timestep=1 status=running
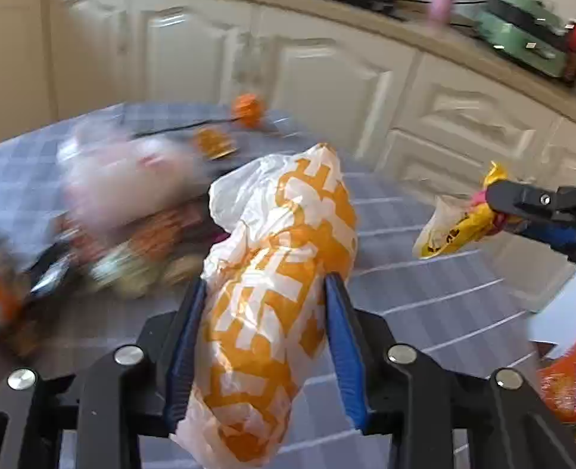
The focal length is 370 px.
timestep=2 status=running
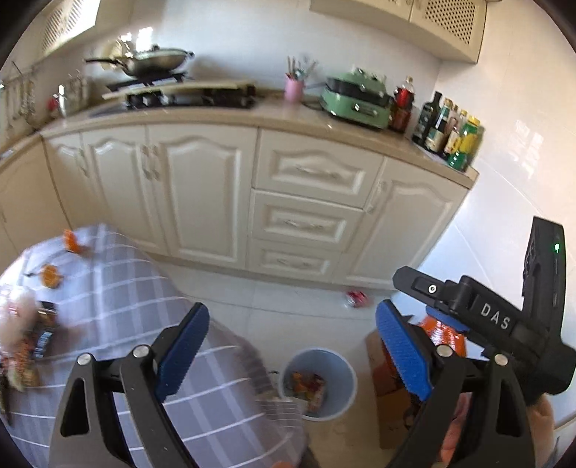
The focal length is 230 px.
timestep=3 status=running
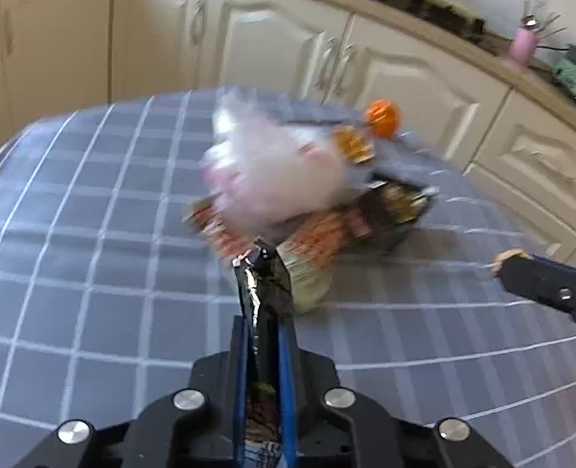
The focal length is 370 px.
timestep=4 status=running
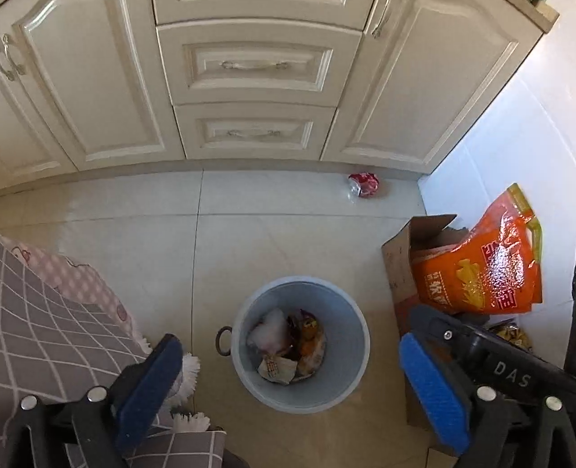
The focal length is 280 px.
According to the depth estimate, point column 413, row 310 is 164 mm from the camera.
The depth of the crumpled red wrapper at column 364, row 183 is 879 mm.
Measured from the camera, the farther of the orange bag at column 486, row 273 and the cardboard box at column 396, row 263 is the cardboard box.
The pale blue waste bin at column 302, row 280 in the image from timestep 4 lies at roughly 491 mm from the camera.
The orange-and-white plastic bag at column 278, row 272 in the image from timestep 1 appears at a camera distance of 111 mm.
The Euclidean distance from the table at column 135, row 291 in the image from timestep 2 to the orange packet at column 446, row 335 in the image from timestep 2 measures 908 mm.
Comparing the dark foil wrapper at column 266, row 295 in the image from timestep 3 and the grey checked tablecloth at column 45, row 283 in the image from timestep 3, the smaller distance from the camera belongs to the dark foil wrapper.
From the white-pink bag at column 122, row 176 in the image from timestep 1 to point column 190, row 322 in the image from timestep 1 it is 181 mm.
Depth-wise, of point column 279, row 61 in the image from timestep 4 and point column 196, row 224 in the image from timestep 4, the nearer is point column 279, row 61 in the image from timestep 4.
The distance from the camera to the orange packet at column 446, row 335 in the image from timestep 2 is 615 mm.
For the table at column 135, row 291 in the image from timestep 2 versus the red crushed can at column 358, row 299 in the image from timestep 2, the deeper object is the red crushed can.
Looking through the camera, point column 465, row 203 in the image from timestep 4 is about 714 mm away.
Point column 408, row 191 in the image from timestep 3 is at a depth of 272 mm.
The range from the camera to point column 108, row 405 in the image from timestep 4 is 59 mm.
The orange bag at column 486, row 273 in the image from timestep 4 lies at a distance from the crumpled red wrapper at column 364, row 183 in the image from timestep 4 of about 486 mm.
